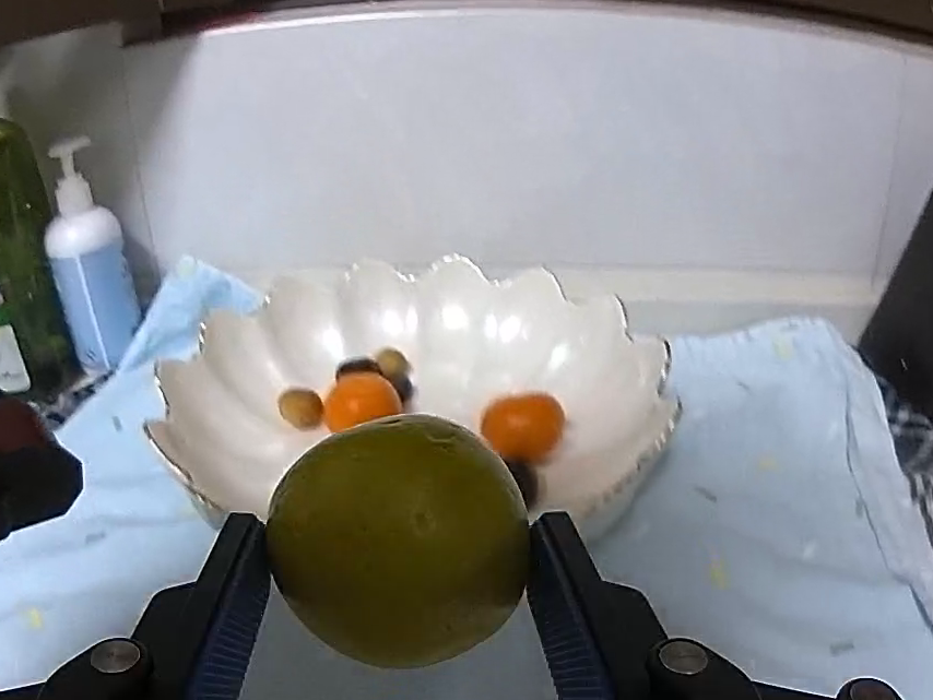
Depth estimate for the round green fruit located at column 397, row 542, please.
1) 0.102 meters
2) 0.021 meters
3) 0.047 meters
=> 1)
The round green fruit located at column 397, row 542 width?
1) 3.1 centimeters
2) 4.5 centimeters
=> 2)
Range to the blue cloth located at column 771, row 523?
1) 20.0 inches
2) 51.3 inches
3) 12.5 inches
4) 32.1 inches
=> 3)
